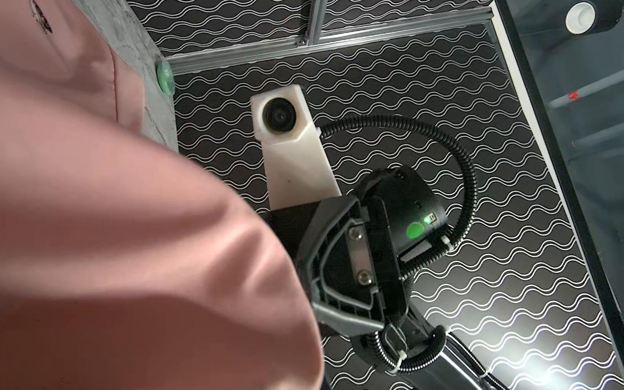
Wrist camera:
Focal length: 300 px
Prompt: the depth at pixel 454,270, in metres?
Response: approximately 0.793 m

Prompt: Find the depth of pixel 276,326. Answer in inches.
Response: approximately 3.8 in

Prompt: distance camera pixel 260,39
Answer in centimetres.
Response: approximately 75.3 cm

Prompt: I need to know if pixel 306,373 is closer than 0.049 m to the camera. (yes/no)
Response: no

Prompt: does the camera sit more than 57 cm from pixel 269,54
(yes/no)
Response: yes

